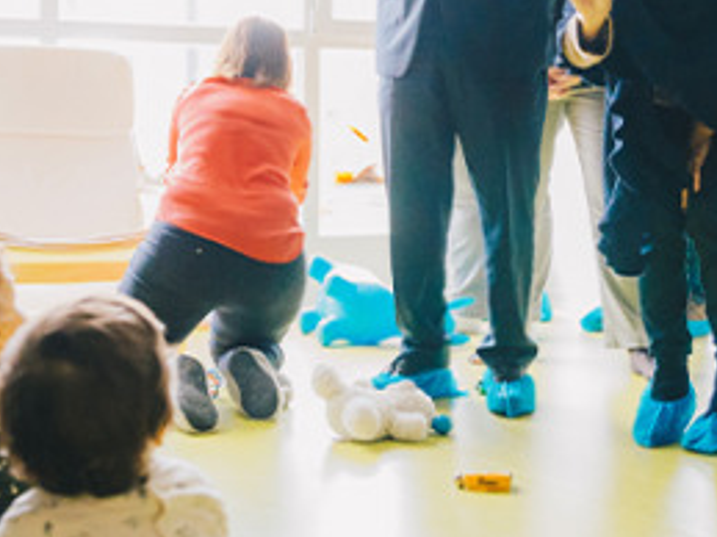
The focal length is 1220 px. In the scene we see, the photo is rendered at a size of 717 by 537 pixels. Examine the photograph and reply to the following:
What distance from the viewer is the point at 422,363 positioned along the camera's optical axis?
2678 mm

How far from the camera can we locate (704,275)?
7.67ft

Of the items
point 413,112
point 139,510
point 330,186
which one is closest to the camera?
point 139,510

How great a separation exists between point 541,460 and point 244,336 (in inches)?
28.3

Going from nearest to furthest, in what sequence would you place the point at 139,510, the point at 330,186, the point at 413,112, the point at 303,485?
1. the point at 139,510
2. the point at 303,485
3. the point at 413,112
4. the point at 330,186

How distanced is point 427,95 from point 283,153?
328mm

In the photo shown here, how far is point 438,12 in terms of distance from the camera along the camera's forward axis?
8.25ft

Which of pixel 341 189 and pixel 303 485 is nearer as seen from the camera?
pixel 303 485

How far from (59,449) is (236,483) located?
1150 mm

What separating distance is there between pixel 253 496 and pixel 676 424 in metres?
0.86

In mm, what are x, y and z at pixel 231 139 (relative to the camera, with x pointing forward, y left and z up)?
(2451, 259, 262)

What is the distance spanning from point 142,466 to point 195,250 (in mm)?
1480

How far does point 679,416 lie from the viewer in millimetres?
2365

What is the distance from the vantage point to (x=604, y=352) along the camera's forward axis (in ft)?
11.2

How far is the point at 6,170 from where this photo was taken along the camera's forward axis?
3.68m

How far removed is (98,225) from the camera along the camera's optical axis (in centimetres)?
372

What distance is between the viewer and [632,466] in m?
2.20

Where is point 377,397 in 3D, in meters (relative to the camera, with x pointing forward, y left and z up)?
(2.37, -0.03, -0.24)

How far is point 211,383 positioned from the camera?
2.57 metres

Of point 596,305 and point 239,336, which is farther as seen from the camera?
point 596,305

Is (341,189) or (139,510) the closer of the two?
(139,510)

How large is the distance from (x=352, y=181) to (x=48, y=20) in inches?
57.0

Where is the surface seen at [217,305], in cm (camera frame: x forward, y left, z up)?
(251, 29, -7)
